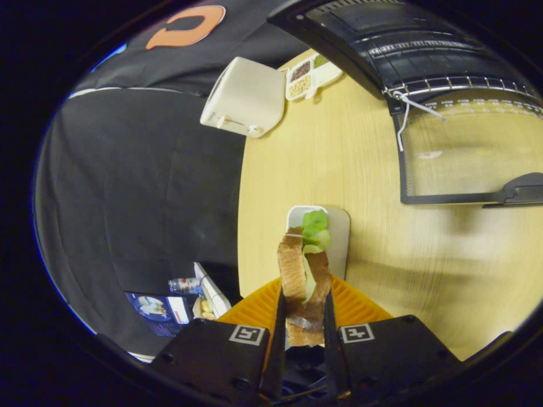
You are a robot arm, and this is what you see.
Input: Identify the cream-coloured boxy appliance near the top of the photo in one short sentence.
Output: It is a pop-up toaster.
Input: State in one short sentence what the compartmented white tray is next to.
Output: The compartmented white tray is next to the cream toaster.
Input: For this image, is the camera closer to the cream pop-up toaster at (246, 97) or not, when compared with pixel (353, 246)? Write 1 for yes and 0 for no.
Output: 0
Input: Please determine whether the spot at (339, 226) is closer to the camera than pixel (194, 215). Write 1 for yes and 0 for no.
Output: 1
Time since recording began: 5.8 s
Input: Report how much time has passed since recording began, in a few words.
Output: 5.8 seconds
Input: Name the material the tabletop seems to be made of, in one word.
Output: Wood
